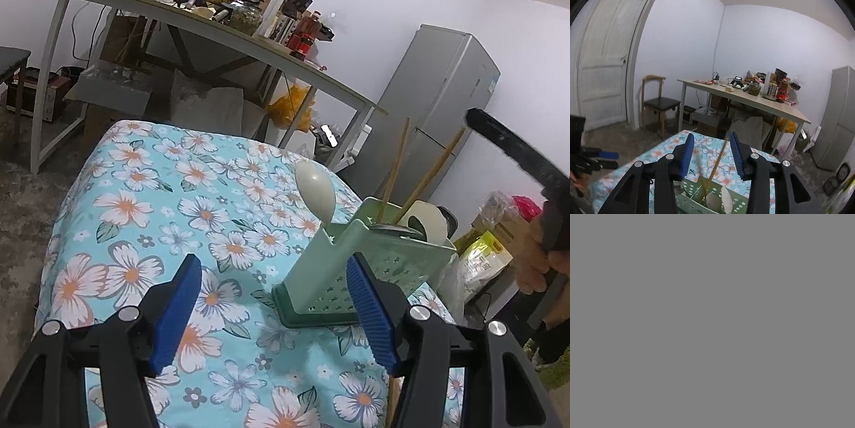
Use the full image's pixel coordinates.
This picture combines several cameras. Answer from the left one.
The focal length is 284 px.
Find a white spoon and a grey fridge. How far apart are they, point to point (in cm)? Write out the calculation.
White spoon: at (315, 186), depth ≈ 25.2 cm
Grey fridge: at (434, 103), depth ≈ 175.6 cm
Difference across the image ≈ 128.4 cm
Depth difference = 175.6 − 25.2 = 150.4 cm
Distance = √(difference across the image² + depth difference²) = √(128.4² + 150.4²) = 197.8 cm
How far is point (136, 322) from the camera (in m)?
0.070
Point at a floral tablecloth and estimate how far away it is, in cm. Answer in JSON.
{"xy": [163, 219], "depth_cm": 31.1}
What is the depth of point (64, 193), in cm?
84.2
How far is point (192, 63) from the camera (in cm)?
160.7
